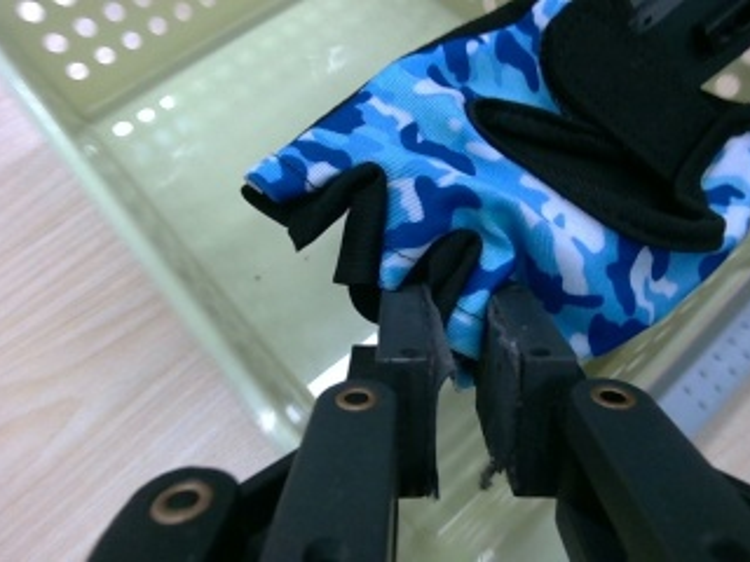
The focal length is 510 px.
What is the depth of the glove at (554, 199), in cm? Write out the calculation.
Real size ≈ 6.9 cm
Endpoints: (410, 54), (666, 311)
Apparent size = √((666 - 410)² + (311 - 54)²) = 363 px
Depth = focal length × real size / apparent size = 510 × 6.9 / 363 = 9.7 cm
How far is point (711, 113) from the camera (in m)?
0.099
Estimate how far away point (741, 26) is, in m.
0.109
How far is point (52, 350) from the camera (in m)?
0.209
